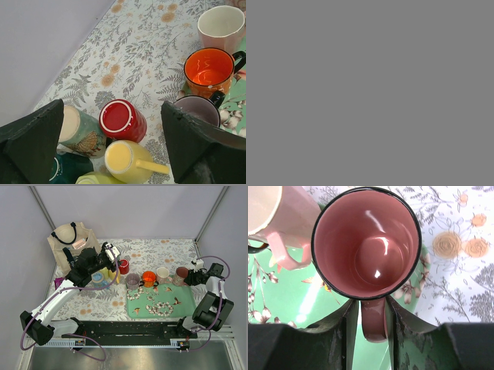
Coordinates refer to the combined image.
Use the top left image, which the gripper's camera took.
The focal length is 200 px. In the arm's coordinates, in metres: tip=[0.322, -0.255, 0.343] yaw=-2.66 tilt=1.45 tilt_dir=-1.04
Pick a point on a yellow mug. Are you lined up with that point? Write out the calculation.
Yellow mug: at (126, 159)
Where the gripper would land if it went straight down: (176, 170)
Offset right in the picture ≈ -0.071 m
Offset up in the picture ≈ 0.008 m
Picture right, in the arm's axes = (cos(yaw), sin(yaw)) = (cos(-2.66), sin(-2.66)) = (-0.886, -0.463)
Picture up, in the arm's axes = (-sin(yaw), cos(yaw)) = (0.463, -0.886)
Move = offset right * picture right + offset up * picture up = -0.071 * (-0.886, -0.463) + 0.008 * (0.463, -0.886) = (0.067, 0.026) m
Target = tip + move = (0.322, -0.255) + (0.067, 0.026) = (0.389, -0.229) m
Distance to move = sqrt(0.067^2 + 0.026^2) = 0.072 m
Lined up (within 0.02 m)? 0.072 >= 0.02, so no
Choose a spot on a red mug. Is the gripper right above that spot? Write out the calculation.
Red mug: at (121, 120)
Where the gripper would land if it went straight down: (176, 170)
Offset right in the picture ≈ -0.083 m
Offset up in the picture ≈ 0.088 m
Picture right, in the arm's axes = (cos(yaw), sin(yaw)) = (cos(-2.66), sin(-2.66)) = (-0.886, -0.463)
Picture up, in the arm's axes = (-sin(yaw), cos(yaw)) = (0.463, -0.886)
Move = offset right * picture right + offset up * picture up = -0.083 * (-0.886, -0.463) + 0.088 * (0.463, -0.886) = (0.114, -0.040) m
Target = tip + move = (0.322, -0.255) + (0.114, -0.040) = (0.436, -0.295) m
Distance to move = sqrt(0.114^2 + (-0.040)^2) = 0.121 m
Lined up (within 0.02 m)? 0.121 >= 0.02, so no
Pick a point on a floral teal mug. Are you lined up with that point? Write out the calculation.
Floral teal mug: at (79, 131)
Where the gripper would land if it went straight down: (176, 170)
Offset right in the picture ≈ -0.153 m
Offset up in the picture ≈ 0.059 m
Picture right, in the arm's axes = (cos(yaw), sin(yaw)) = (cos(-2.66), sin(-2.66)) = (-0.886, -0.463)
Picture up, in the arm's axes = (-sin(yaw), cos(yaw)) = (0.463, -0.886)
Move = offset right * picture right + offset up * picture up = -0.153 * (-0.886, -0.463) + 0.059 * (0.463, -0.886) = (0.163, 0.019) m
Target = tip + move = (0.322, -0.255) + (0.163, 0.019) = (0.485, -0.236) m
Distance to move = sqrt(0.163^2 + 0.019^2) = 0.164 m
Lined up (within 0.02 m)? 0.164 >= 0.02, so no
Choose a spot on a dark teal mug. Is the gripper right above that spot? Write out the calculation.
Dark teal mug: at (70, 170)
Where the gripper would land if it went straight down: (176, 170)
Offset right in the picture ≈ -0.195 m
Offset up in the picture ≈ -0.002 m
Picture right, in the arm's axes = (cos(yaw), sin(yaw)) = (cos(-2.66), sin(-2.66)) = (-0.886, -0.463)
Picture up, in the arm's axes = (-sin(yaw), cos(yaw)) = (0.463, -0.886)
Move = offset right * picture right + offset up * picture up = -0.195 * (-0.886, -0.463) + (-0.002) * (0.463, -0.886) = (0.172, 0.092) m
Target = tip + move = (0.322, -0.255) + (0.172, 0.092) = (0.494, -0.163) m
Distance to move = sqrt(0.172^2 + 0.092^2) = 0.195 m
Lined up (within 0.02 m)? 0.195 >= 0.02, so no
